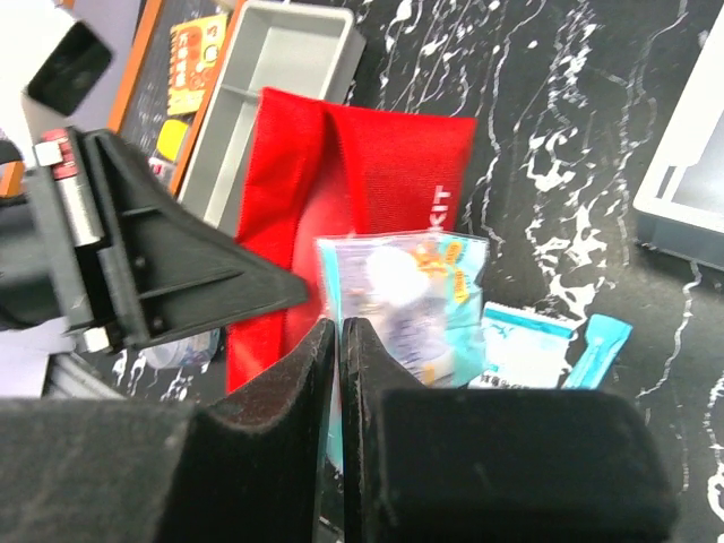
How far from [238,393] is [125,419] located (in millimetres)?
53

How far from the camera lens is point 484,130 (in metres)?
0.34

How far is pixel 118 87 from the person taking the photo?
577 millimetres

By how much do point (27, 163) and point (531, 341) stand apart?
299mm

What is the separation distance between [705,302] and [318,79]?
35.7cm

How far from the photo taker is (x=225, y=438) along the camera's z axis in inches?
1.69

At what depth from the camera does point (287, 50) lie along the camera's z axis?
44.5 centimetres

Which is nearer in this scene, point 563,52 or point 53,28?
point 53,28

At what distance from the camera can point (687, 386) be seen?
26.0 cm

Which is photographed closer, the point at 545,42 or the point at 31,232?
the point at 31,232

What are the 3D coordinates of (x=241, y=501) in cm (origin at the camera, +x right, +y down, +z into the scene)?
(-1.4, 2.7, 5.2)

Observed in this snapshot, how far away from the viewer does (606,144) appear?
29.2 centimetres

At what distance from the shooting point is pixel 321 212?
227 mm

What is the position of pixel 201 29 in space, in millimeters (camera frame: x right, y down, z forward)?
(-181, -276, 495)

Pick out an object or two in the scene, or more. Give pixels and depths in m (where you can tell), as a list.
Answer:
- grey tray (283,67): 0.448 m
- clear sachet (402,296)

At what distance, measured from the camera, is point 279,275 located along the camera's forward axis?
22.5 centimetres

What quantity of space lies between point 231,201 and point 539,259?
1.017ft

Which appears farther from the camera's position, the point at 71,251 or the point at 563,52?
the point at 563,52
